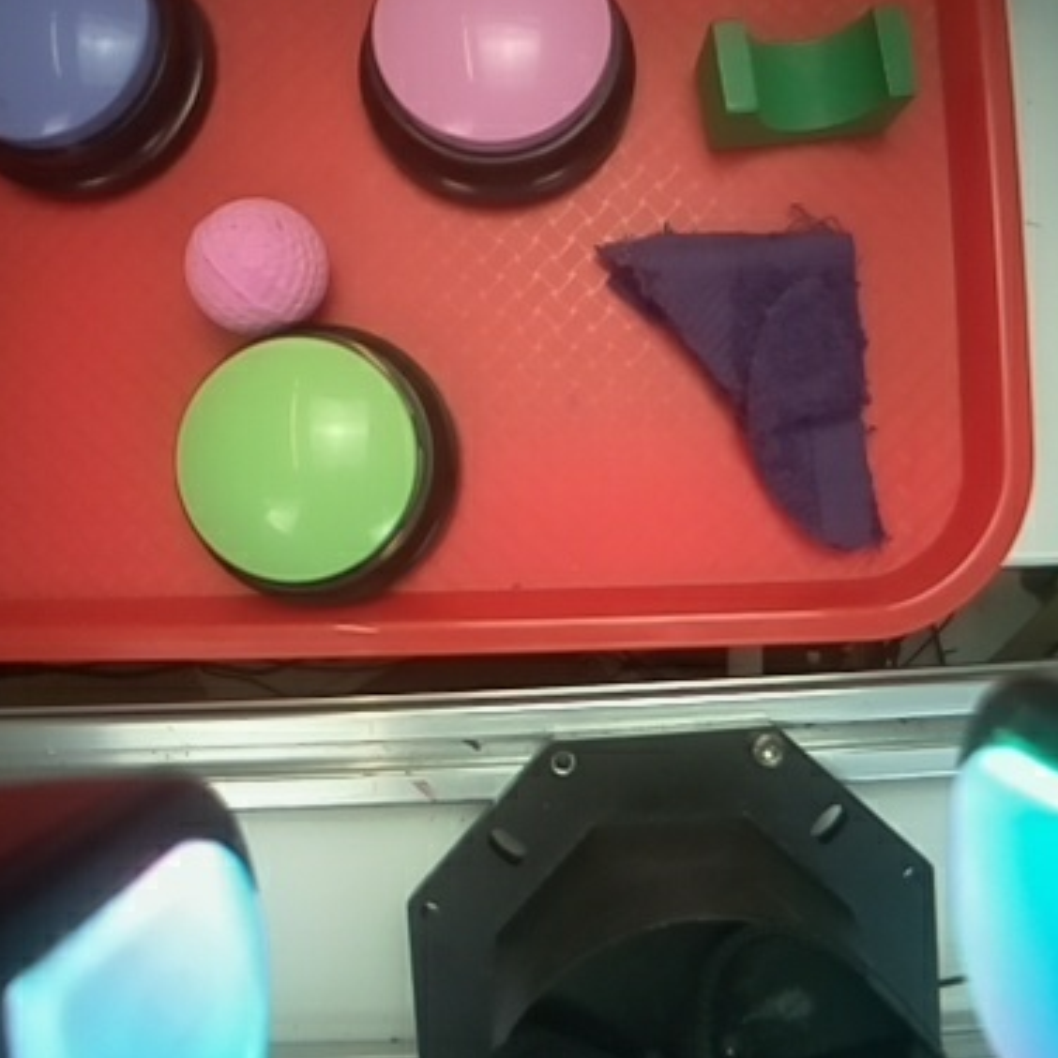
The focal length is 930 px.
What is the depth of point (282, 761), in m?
0.28
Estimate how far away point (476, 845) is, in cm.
26.0
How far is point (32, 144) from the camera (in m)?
0.27
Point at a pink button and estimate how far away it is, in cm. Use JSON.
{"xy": [491, 37], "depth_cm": 26.0}
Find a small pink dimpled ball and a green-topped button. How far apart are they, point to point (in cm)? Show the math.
Small pink dimpled ball: at (263, 268), depth ≈ 25.6 cm
Green-topped button: at (308, 457), depth ≈ 25.8 cm
Offset across the image ≈ 5.4 cm
Depth offset = 25.8 − 25.6 = 0.2 cm
Distance = √(offset across the image² + depth offset²) = √(5.4² + 0.2²) = 5.4 cm
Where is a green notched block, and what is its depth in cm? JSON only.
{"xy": [808, 77], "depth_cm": 28.1}
